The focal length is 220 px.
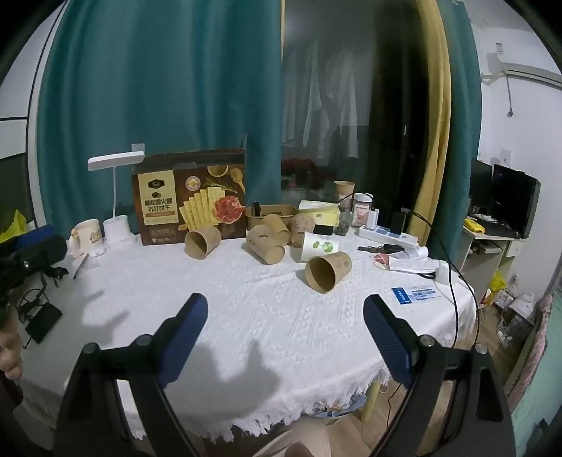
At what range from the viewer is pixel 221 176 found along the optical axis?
1.797 feet

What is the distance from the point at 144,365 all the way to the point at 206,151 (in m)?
0.557

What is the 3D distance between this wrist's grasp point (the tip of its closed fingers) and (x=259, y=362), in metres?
0.198

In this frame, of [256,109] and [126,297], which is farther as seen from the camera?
[256,109]

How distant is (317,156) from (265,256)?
0.846 m

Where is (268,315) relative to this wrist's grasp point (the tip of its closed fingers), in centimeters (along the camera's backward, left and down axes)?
(-22.4, 2.8, 10.2)

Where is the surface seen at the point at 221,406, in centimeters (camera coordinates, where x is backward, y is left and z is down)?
(-19.2, 7.6, 20.8)

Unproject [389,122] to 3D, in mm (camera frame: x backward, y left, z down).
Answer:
(-1019, -606, -651)

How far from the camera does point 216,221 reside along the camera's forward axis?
592 mm

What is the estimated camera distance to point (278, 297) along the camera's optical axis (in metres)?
0.398

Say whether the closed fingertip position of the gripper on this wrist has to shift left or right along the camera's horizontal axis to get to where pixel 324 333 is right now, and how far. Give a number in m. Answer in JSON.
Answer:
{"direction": "right", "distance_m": 0.063}

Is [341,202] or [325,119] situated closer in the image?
[341,202]

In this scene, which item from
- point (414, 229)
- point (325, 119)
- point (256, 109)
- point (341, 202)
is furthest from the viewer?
point (325, 119)

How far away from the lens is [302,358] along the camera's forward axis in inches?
10.71

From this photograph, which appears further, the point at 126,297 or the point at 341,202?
the point at 341,202

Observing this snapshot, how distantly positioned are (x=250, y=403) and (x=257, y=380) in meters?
0.037

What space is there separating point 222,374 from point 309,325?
162mm

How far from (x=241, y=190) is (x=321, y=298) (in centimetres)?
36.1

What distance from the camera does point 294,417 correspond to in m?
0.243

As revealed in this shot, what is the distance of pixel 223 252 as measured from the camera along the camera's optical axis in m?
0.551

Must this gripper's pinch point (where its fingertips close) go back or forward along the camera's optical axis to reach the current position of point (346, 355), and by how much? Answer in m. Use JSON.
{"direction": "forward", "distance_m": 0.145}

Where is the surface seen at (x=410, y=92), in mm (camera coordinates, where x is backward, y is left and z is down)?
(-836, -688, -778)

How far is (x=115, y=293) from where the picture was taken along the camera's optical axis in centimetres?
34.5

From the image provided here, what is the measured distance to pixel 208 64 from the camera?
0.487m

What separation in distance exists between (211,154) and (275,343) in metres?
0.473

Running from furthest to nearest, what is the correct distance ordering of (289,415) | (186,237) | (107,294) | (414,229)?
(414,229) → (186,237) → (107,294) → (289,415)

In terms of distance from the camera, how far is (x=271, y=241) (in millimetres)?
493
